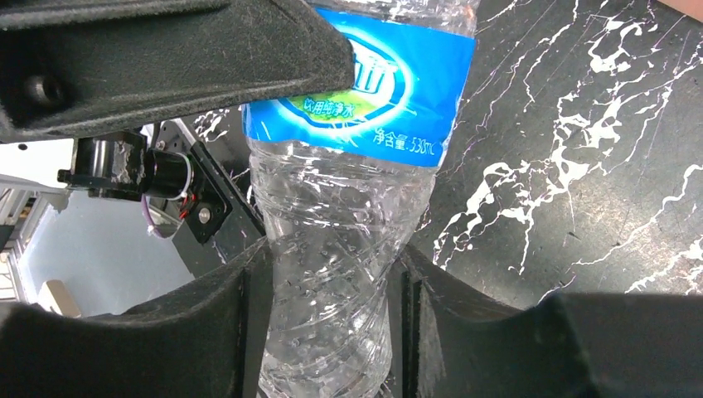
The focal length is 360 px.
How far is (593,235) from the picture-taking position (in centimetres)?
25.9

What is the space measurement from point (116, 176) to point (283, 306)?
0.347 metres

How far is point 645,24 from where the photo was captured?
0.257m

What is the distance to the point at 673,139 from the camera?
24.2 cm

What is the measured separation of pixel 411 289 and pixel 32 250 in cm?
93.2

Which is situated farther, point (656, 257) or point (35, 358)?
point (656, 257)

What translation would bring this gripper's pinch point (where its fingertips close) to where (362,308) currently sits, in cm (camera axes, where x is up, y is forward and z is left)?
(-2.0, -2.3, -1.2)

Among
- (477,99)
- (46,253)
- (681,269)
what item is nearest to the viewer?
(681,269)

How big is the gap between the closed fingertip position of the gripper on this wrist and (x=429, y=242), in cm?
18.7

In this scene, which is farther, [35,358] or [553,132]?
[553,132]

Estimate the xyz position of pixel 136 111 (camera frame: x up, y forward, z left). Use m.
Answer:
(0.022, 0.088, 0.053)

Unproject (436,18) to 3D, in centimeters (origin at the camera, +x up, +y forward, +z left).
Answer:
(5.2, 10.0, -2.4)

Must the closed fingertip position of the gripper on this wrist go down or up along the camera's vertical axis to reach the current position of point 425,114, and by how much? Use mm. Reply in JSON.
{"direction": "up", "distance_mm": 42}

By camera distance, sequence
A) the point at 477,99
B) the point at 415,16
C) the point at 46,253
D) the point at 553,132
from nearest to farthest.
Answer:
1. the point at 415,16
2. the point at 553,132
3. the point at 477,99
4. the point at 46,253

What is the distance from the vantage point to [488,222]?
0.296 metres

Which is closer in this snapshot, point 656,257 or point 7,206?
point 656,257

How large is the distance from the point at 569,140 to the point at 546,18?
104mm

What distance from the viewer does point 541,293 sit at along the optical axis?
271mm

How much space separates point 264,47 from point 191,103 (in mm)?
23

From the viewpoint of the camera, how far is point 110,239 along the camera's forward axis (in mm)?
592

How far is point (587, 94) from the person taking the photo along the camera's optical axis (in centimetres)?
27.0

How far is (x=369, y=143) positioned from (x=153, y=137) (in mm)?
533

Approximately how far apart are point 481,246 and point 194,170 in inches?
14.93

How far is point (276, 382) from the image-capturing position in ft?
0.442

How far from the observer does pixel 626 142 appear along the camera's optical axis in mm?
255

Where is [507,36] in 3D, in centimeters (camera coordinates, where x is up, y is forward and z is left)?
(14.1, 30.4, -13.3)

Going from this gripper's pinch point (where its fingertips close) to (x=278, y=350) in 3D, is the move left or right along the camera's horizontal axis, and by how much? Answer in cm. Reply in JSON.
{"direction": "left", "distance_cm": 1.8}
